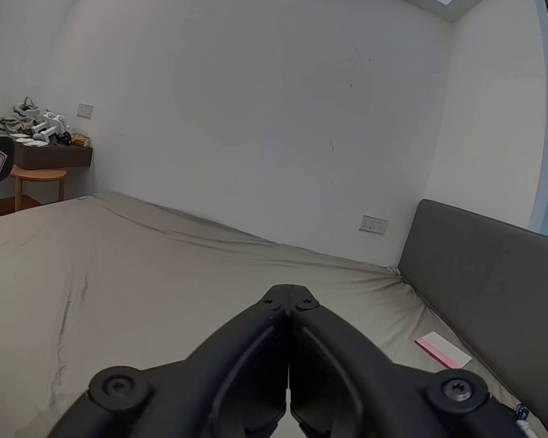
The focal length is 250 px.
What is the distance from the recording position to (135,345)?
501 millimetres

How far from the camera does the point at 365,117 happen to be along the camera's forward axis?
1.30 metres

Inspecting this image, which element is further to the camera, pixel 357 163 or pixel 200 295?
pixel 357 163

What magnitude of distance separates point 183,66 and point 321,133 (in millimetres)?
977

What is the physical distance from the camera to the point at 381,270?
1.43m

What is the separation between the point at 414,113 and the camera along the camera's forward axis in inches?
50.08

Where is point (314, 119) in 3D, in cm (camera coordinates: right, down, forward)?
(23.2, -57.2, 132.5)

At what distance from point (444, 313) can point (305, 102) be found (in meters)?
1.34

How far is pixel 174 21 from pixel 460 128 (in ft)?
6.42

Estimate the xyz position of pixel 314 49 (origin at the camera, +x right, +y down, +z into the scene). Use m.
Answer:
(0.233, -1.010, 1.218)

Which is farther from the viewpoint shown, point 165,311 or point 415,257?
point 415,257

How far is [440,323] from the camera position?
87.9cm

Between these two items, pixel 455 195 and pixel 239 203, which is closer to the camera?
pixel 455 195

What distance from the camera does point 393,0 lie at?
1.07m

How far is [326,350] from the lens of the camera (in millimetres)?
70

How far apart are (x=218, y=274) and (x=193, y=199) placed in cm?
67.3

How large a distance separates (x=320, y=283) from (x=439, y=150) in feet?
3.61

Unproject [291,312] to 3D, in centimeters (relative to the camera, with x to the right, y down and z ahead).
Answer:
(0.6, 3.6, 9.1)

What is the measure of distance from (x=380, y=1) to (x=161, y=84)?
1592 millimetres

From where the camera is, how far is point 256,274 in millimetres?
1051

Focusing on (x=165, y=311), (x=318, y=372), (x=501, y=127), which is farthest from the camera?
(x=501, y=127)

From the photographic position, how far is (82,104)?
1353mm

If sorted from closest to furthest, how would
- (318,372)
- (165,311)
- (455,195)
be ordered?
(318,372) → (165,311) → (455,195)
